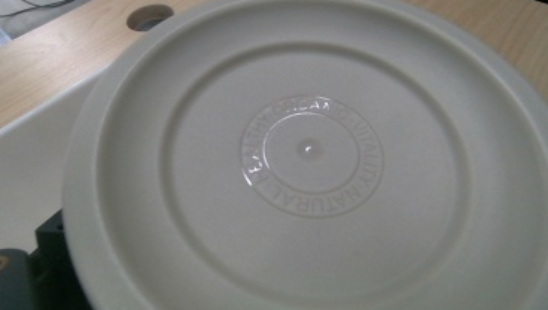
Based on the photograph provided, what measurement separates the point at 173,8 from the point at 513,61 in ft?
1.054

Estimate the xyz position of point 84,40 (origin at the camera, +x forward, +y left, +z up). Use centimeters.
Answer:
(31.3, 18.9, 11.3)

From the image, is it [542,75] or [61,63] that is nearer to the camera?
[542,75]

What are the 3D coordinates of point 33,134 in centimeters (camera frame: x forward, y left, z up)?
(13.2, 10.2, 0.9)

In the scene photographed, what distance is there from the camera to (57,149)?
0.467 ft

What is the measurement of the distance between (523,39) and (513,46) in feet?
0.051

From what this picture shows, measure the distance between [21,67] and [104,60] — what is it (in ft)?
0.267

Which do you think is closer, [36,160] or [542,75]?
[36,160]

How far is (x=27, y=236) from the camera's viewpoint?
15.0cm

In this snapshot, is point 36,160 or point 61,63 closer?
point 36,160

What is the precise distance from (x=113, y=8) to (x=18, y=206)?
282 mm

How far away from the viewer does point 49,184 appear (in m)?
0.147

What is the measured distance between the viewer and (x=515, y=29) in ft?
0.967

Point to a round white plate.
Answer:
(310, 172)

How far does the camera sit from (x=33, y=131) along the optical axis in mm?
132

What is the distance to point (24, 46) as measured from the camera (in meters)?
0.312

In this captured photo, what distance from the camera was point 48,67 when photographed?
293 millimetres

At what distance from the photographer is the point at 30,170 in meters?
0.138
